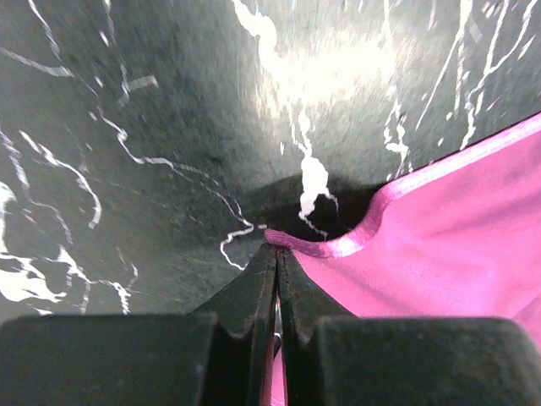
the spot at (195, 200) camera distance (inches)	5.6
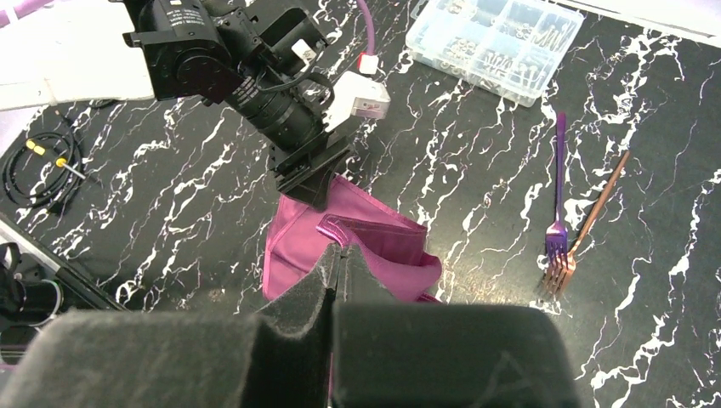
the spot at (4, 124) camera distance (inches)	25.1
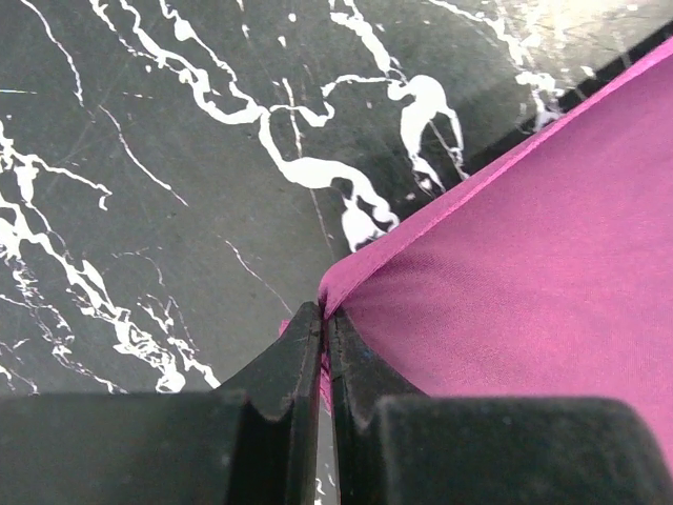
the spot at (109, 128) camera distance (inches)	7.5
